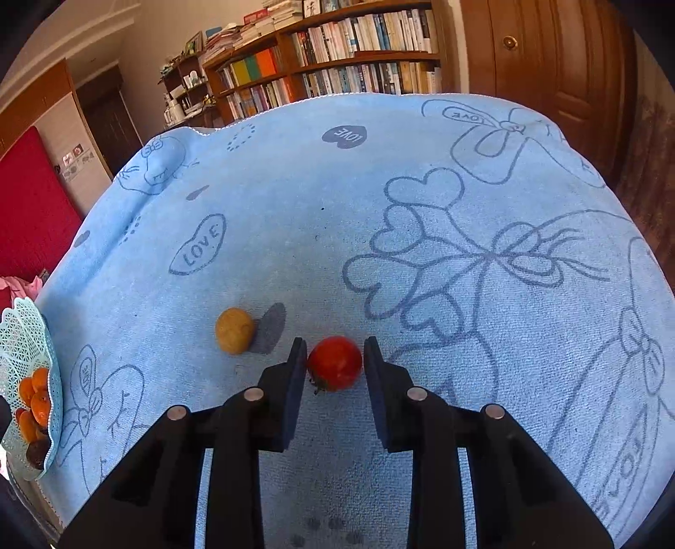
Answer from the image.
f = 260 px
point-to-point distance the surface at (425, 386)–the surface at (254, 324) ... 11 cm.
farther item, the surface at (373, 128) vs the surface at (251, 272) ... The surface at (373, 128).
farther one between the surface at (182, 381) and the surface at (181, 115) ... The surface at (181, 115).
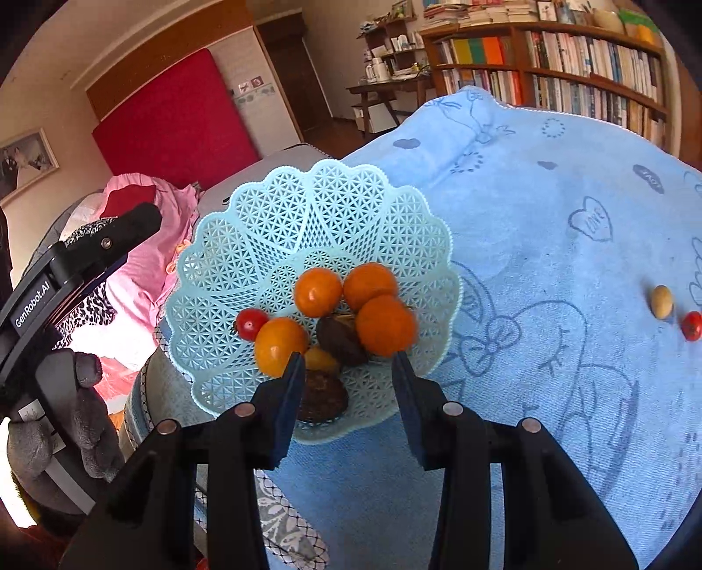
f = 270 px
point-to-point distance the surface at (203, 87)–the surface at (259, 289) ... 334 cm.
farther item, the surface at (202, 158) vs the surface at (319, 212) ... The surface at (202, 158).
farther one between the surface at (171, 243) and the surface at (203, 87) ... The surface at (203, 87).
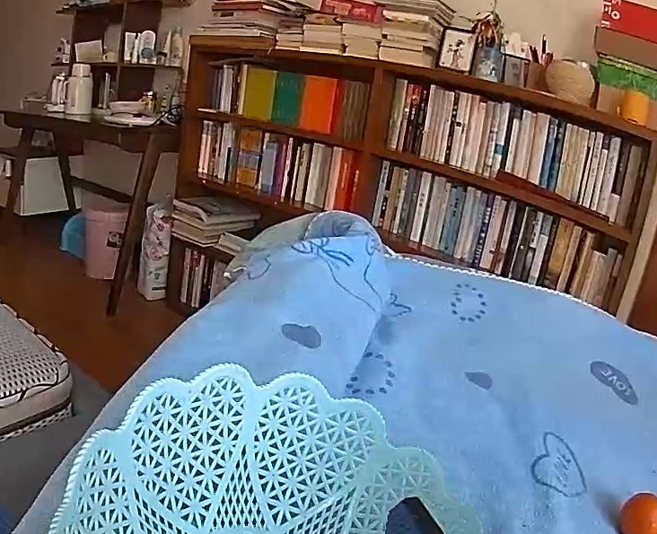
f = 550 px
point-to-point distance the surface at (435, 222)–the surface at (186, 343) ... 134 cm.
farther item, the surface at (120, 196) vs the surface at (151, 296) ... The surface at (120, 196).
farther one between the surface at (335, 79) and the surface at (620, 222) ... The surface at (335, 79).
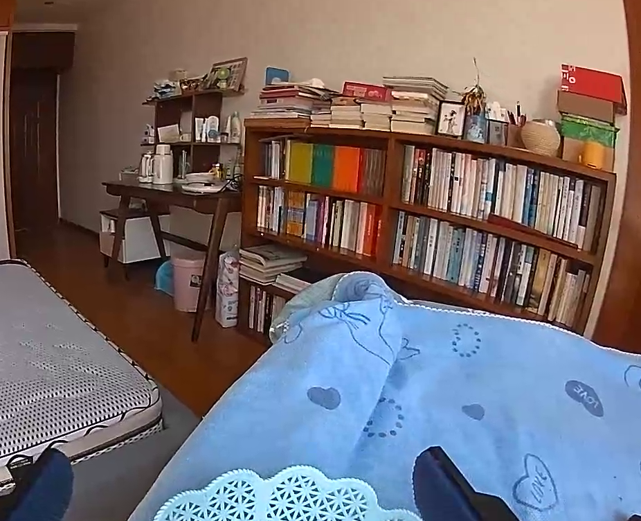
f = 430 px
point-to-point distance the surface at (365, 241)–the surface at (492, 304) ... 59 cm.
farther item, the surface at (286, 269) vs the surface at (16, 16) ... The surface at (16, 16).
farther one between the surface at (229, 49) and the surface at (365, 241) ... The surface at (229, 49).
